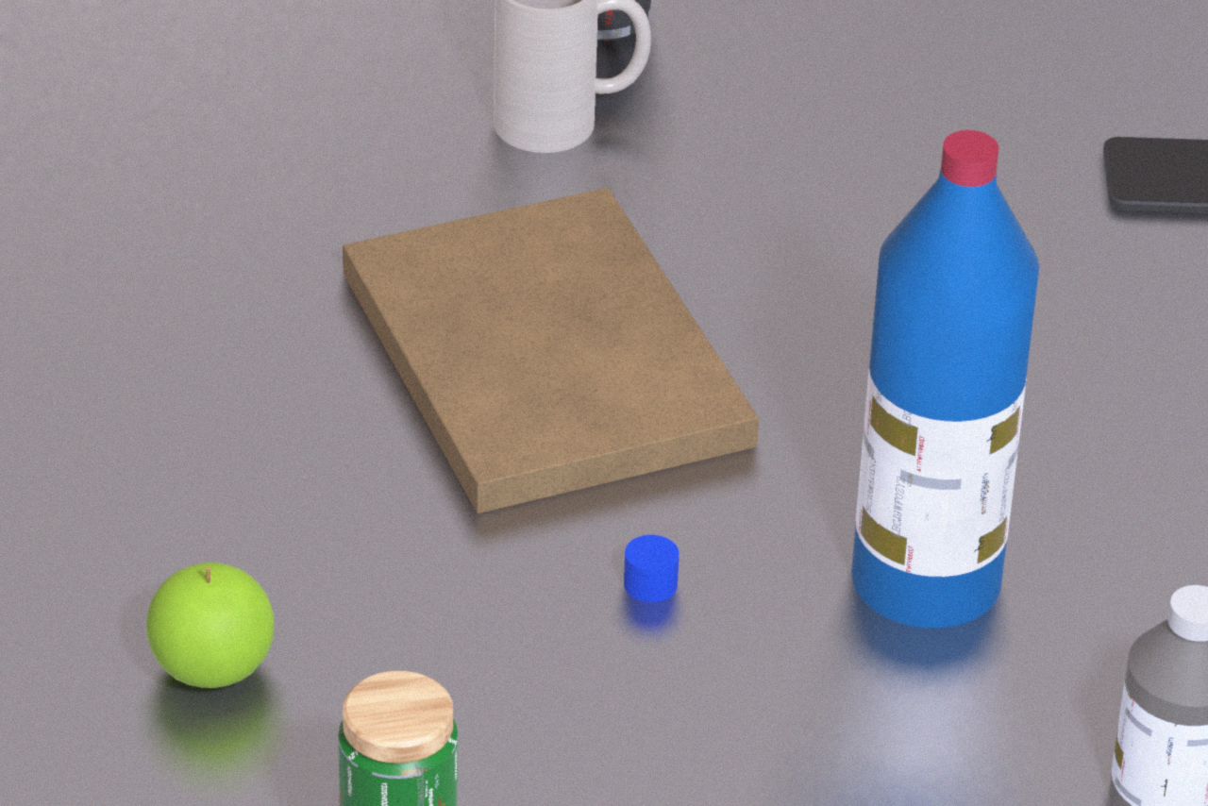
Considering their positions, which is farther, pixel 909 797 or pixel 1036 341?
pixel 1036 341

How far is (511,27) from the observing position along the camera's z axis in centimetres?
269.5

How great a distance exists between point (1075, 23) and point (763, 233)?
1.091 ft

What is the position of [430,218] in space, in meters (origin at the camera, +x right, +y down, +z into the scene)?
(-0.112, -0.119, 2.691)

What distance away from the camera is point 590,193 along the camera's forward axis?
8.780 ft

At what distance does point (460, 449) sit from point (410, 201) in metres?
0.279

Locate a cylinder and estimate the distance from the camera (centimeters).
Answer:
(651, 568), 240.0 centimeters

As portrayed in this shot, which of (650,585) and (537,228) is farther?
(537,228)

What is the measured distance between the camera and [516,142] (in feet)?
9.022

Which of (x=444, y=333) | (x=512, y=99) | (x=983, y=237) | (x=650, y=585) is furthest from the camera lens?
(x=512, y=99)

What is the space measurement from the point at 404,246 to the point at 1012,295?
0.505 metres

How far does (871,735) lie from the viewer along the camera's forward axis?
2334mm

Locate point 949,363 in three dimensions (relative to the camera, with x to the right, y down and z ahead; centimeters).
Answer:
(18.9, -2.1, 227.9)

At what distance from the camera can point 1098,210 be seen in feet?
8.912

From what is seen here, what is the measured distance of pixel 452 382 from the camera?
2.525 meters

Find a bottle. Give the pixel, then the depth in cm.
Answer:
[945,396], 229.4 cm

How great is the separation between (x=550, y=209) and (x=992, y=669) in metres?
0.471

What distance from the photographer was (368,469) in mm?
2498

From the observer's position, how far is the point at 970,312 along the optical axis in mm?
2256
